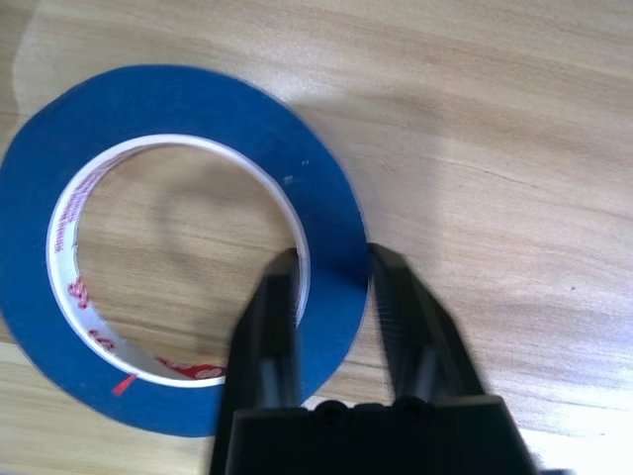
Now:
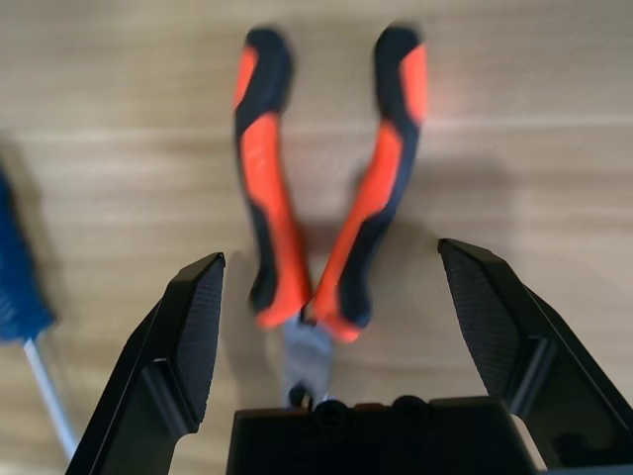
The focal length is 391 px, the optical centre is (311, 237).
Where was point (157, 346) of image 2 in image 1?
on the gripper
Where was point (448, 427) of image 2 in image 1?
on the gripper
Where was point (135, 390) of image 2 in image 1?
on the gripper
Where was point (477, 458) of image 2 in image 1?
on the gripper
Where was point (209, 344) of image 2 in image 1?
on the gripper
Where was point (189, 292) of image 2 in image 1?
on the gripper
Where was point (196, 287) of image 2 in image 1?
on the gripper
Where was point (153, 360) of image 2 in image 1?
on the gripper
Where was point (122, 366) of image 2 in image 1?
on the gripper
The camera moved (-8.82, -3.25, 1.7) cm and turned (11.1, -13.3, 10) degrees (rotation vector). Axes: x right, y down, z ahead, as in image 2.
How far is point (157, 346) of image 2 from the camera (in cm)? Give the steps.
Match in image 1: it moves with the camera, so can't triangulate
Depth by eye ≈ 8.3 cm
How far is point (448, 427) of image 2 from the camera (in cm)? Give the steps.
Match in image 1: it moves with the camera, so can't triangulate
Depth by eye ≈ 6.1 cm
